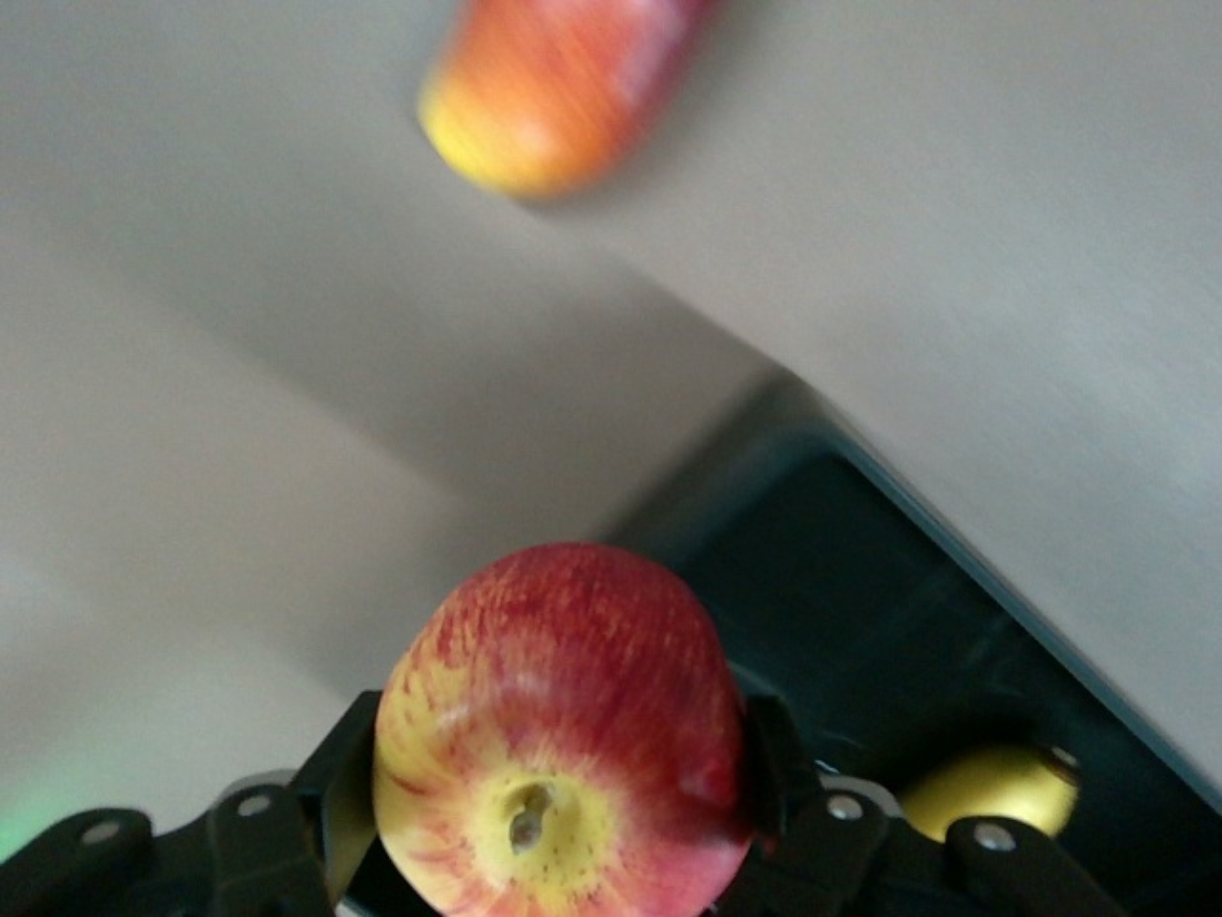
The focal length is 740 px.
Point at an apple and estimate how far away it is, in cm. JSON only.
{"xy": [558, 734], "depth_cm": 11.8}
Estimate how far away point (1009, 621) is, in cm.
29.5
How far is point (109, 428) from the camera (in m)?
0.322
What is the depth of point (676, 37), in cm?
20.2
